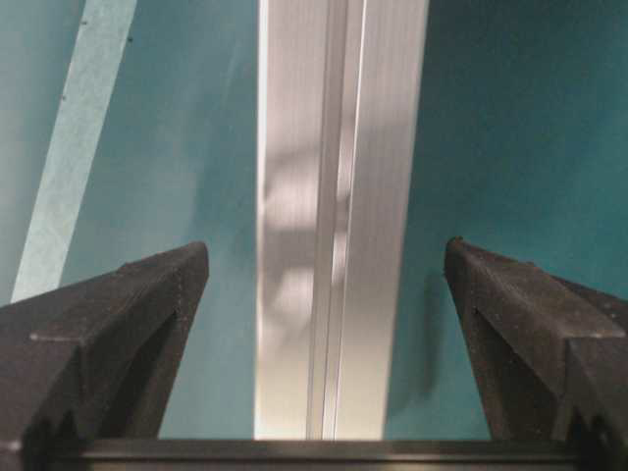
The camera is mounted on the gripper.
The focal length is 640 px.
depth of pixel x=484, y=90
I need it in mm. 174 mm
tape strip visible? yes
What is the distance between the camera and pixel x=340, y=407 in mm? 152 mm
